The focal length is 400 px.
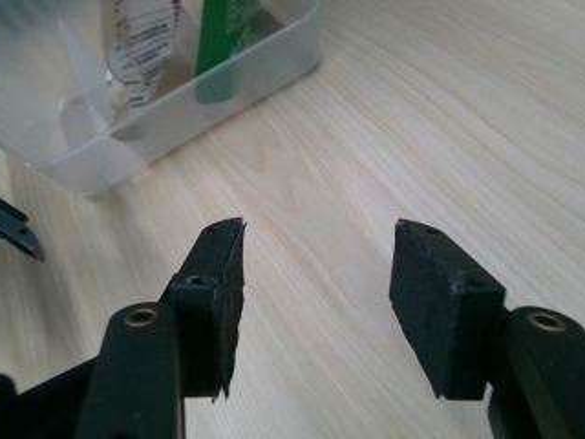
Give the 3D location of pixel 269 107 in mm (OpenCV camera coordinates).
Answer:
(-17, -84, 298)

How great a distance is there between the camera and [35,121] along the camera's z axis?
0.311 metres

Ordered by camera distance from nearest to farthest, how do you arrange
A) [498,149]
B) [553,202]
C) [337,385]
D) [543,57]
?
[337,385] → [553,202] → [498,149] → [543,57]

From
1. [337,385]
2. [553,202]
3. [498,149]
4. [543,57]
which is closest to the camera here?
[337,385]

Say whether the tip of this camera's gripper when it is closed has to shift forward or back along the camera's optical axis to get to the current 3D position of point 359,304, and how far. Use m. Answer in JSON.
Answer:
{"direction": "forward", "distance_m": 0.099}

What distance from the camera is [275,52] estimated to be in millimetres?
266

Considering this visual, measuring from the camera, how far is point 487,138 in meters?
0.245

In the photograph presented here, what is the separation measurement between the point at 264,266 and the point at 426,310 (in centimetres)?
15.6

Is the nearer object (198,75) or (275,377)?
(275,377)

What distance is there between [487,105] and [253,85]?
15.6 cm

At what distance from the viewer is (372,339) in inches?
7.94

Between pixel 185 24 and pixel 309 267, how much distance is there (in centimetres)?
24.9

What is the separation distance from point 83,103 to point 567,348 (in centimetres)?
38.1

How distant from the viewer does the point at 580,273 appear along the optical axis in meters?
0.197

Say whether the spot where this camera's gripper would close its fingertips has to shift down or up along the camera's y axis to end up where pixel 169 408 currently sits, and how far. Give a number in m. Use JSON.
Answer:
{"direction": "down", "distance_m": 0.017}

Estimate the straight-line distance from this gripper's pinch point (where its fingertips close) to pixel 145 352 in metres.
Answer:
0.061

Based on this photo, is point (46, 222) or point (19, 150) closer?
point (19, 150)

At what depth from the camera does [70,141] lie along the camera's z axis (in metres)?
0.324

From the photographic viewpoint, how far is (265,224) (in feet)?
0.816

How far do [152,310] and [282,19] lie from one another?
33.1cm

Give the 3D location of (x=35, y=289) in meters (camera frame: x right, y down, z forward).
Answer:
(-0.174, 0.048, 0.261)

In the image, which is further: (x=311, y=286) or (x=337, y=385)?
(x=311, y=286)

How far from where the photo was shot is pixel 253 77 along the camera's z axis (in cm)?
27.5

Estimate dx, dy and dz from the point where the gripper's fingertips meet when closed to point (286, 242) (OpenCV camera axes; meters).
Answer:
(-0.009, 0.007, 0.127)

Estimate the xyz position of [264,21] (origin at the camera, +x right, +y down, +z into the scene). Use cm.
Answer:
(-2.5, -17.6, 35.0)

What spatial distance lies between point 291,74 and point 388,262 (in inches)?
6.28

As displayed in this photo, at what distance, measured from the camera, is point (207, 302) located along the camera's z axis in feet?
0.231
